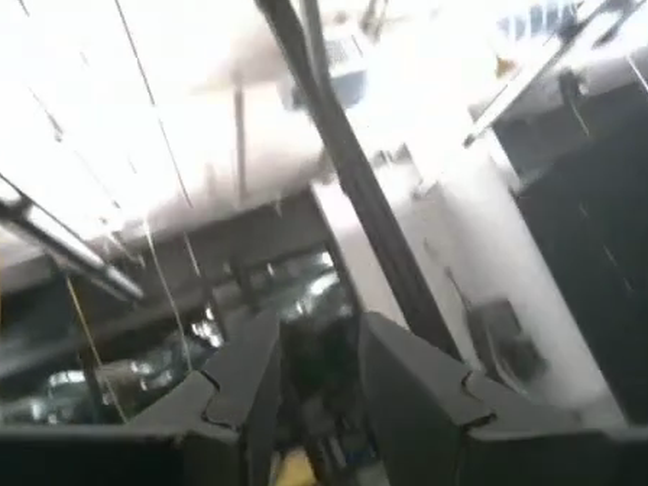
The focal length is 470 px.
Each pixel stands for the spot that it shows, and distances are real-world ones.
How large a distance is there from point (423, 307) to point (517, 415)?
539mm

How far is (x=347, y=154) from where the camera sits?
0.613m

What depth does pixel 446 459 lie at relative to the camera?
2.60 inches

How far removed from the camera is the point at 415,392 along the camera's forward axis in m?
0.075

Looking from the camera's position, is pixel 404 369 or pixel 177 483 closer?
pixel 177 483

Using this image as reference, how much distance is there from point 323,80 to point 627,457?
64.0cm

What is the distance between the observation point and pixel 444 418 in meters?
0.066

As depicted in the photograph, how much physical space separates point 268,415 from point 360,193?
1.761ft

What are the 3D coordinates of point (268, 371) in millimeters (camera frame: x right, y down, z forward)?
(-9, 21, 77)

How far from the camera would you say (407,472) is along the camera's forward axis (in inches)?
3.12

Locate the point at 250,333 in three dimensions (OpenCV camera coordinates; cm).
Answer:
(-1.4, 1.8, 9.0)

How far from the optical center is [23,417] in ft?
12.741

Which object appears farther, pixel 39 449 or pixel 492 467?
pixel 492 467

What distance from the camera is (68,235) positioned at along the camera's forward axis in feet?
7.923

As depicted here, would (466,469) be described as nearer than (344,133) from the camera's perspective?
Yes

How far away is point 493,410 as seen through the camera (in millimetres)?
65

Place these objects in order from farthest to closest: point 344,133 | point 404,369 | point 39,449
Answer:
point 344,133 > point 404,369 > point 39,449

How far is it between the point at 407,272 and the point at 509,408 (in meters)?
0.536

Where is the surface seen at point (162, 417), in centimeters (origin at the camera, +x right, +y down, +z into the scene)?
(-2.1, 2.2, 5.8)

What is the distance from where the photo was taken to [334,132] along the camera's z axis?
0.619 meters

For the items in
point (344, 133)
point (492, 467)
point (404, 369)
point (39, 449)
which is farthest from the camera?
point (344, 133)
